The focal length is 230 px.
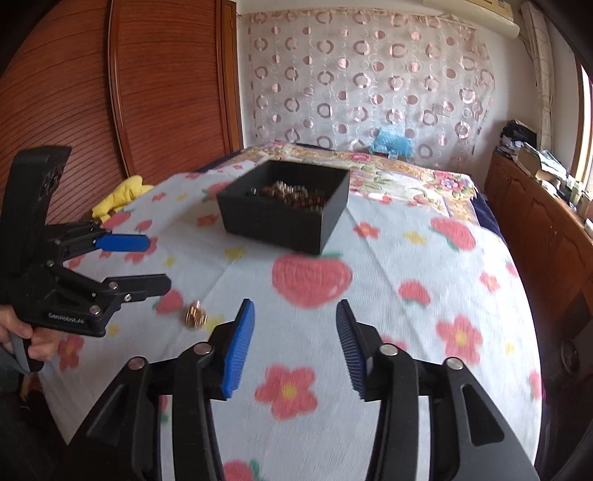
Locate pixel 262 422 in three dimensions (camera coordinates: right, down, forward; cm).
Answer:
(-2.2, 11.6, 11.9)

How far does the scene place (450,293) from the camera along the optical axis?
7.62 inches

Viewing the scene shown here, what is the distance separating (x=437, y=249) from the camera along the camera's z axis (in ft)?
0.810

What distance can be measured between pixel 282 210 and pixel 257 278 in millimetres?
71

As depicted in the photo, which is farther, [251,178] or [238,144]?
[238,144]

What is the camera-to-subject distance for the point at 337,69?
149.4 centimetres

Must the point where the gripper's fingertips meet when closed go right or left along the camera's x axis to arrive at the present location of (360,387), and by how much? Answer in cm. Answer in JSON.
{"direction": "right", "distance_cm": 2.2}

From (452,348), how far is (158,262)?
0.324 meters

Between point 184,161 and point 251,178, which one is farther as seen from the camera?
point 184,161

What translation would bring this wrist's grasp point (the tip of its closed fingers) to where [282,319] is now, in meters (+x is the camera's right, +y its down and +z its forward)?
(-0.012, 0.022, 0.056)

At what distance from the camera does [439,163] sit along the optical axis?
5.337ft

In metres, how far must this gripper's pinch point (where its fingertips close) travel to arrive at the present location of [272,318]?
0.065

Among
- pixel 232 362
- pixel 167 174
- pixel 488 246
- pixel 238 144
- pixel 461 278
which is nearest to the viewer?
pixel 232 362

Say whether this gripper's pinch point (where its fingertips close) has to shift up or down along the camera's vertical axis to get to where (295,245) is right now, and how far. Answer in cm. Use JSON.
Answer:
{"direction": "up", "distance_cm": 4.1}

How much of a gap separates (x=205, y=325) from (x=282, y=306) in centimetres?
7.1

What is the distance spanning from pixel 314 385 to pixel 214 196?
0.330 meters

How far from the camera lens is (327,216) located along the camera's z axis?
8.98 inches

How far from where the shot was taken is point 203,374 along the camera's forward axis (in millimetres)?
64

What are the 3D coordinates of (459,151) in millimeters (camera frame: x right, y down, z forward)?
(1425, -855, 1477)

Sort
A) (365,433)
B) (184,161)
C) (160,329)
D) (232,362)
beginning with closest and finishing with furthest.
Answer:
(232,362) → (365,433) → (160,329) → (184,161)

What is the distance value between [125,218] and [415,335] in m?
0.468

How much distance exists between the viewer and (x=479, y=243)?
0.252 meters

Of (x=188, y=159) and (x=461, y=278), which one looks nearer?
(x=461, y=278)

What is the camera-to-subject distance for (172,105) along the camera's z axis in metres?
0.814

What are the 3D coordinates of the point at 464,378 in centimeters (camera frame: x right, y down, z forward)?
(5.7, 4.4, 5.2)

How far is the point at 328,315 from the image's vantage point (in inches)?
7.38

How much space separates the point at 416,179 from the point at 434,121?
0.940m
